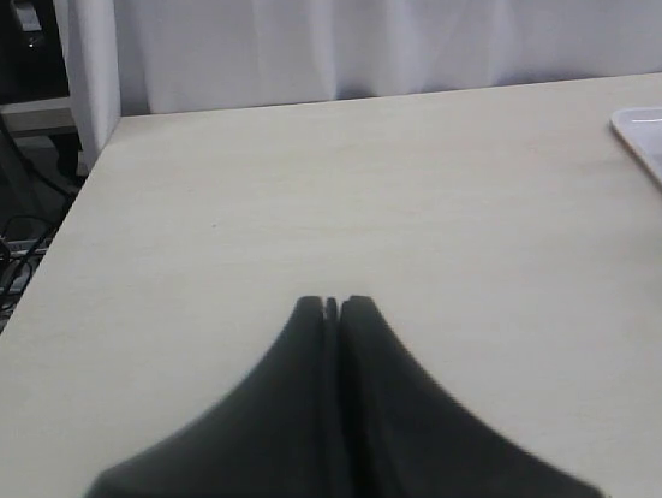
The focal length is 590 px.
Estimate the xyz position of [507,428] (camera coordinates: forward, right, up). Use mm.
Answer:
(329, 96, -97)

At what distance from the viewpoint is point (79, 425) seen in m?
0.346

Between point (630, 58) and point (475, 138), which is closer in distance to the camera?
point (475, 138)

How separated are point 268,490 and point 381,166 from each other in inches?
19.83

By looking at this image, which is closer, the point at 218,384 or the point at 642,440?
the point at 642,440

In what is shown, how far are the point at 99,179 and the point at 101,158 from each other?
0.050 m

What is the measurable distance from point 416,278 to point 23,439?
0.836 feet

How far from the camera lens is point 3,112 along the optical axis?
69.2 cm

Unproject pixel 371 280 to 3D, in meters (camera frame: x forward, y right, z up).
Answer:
(0.417, 0.029, -0.022)

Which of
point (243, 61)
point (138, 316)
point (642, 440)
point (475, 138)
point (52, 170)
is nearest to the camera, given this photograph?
point (642, 440)

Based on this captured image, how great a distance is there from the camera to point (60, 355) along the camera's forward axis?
0.393 m

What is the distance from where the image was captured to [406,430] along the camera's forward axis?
72 millimetres

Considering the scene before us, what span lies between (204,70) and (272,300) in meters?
0.349

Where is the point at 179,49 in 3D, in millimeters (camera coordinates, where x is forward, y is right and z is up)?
(640, -165, 217)

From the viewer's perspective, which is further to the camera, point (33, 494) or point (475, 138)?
point (475, 138)

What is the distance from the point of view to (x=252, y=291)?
0.421 metres

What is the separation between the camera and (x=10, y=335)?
0.413m

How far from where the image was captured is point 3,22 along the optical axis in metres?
0.696

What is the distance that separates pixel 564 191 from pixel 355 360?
1.426 feet

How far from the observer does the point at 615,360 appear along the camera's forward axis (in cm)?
33.8

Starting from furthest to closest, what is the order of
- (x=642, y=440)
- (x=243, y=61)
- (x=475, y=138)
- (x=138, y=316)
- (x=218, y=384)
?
(x=243, y=61)
(x=475, y=138)
(x=138, y=316)
(x=218, y=384)
(x=642, y=440)

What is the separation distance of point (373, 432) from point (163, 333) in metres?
0.347

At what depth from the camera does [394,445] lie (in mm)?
68
